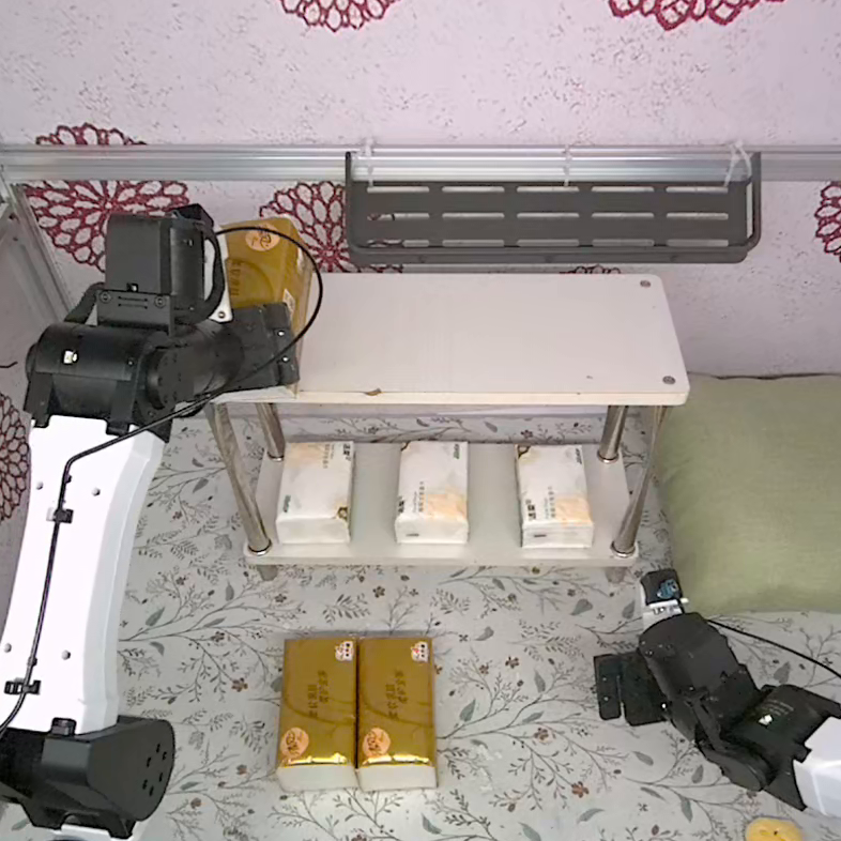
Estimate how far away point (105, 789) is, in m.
0.450
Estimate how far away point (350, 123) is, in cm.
93.0
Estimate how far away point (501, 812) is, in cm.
86.4
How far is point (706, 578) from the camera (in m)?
0.957
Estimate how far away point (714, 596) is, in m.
0.939
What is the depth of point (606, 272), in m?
1.104
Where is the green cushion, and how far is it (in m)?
(778, 494), 0.984 m
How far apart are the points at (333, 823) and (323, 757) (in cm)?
8.5
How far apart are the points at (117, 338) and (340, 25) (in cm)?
55.8
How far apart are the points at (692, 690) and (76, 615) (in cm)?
47.3
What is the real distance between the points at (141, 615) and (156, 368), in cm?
63.4
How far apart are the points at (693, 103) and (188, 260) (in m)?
0.667
